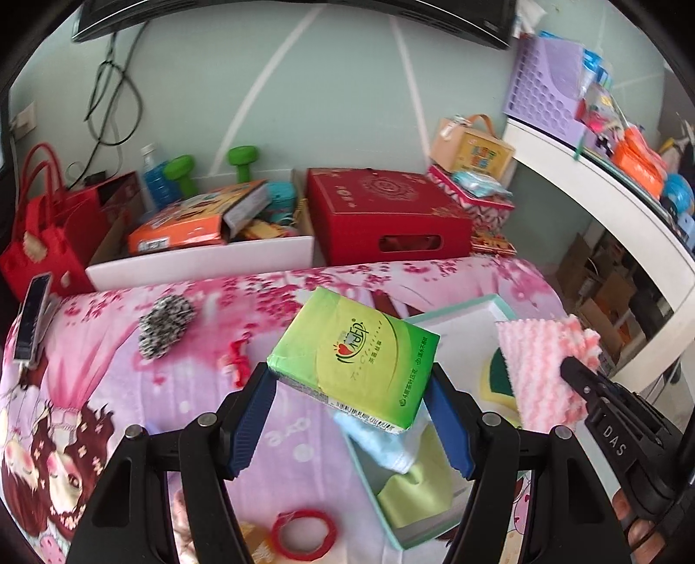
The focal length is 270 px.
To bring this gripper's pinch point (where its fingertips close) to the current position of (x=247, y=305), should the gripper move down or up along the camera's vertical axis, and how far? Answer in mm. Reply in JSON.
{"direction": "up", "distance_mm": 25}

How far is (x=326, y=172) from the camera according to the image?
58.9 cm

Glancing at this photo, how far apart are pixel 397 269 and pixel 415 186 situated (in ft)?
1.000

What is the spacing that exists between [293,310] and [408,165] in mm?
576

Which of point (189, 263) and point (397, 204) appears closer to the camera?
point (189, 263)

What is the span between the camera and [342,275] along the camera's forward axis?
0.408m

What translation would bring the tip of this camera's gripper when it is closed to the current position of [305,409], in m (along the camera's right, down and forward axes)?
(-0.043, 0.081, 0.130)

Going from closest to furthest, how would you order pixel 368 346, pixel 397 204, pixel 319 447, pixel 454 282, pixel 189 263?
pixel 368 346 < pixel 319 447 < pixel 189 263 < pixel 454 282 < pixel 397 204

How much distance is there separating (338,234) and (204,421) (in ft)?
1.394

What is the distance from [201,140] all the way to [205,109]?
3.13 inches

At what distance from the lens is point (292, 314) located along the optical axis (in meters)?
0.343

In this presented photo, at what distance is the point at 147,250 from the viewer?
1.212 ft

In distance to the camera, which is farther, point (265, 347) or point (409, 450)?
point (265, 347)

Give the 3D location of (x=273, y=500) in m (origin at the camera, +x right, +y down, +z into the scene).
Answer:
(-0.067, 0.187, 0.188)

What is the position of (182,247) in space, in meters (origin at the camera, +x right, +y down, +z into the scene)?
(-0.259, -0.081, 0.361)

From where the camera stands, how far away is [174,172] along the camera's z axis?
0.441 meters

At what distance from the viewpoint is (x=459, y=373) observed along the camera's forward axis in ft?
1.009

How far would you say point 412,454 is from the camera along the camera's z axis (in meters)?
0.179

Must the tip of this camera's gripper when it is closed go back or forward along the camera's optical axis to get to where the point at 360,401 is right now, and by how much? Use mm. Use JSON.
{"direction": "back", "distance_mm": 35}

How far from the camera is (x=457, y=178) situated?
1.931 feet

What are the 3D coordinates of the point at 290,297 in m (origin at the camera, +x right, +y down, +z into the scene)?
(-0.077, -0.001, 0.361)

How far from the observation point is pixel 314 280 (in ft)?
1.281

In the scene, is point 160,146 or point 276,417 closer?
point 276,417

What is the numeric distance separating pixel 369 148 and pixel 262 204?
0.346m

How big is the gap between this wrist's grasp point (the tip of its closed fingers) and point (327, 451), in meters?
0.155

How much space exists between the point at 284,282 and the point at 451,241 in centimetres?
38.3

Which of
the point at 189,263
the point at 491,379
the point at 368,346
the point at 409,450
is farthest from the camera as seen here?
the point at 189,263
